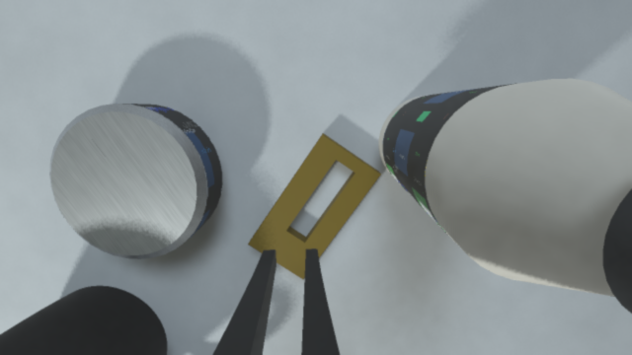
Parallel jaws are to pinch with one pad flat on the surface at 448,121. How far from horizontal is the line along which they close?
1 degree
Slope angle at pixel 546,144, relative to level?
66 degrees
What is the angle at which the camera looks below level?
78 degrees
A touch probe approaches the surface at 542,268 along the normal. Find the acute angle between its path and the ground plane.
23 degrees
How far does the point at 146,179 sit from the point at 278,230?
3.1 in
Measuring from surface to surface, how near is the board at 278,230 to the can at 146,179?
1.1 in
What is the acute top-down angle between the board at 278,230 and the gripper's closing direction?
55 degrees
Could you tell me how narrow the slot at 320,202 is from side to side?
0.5 in
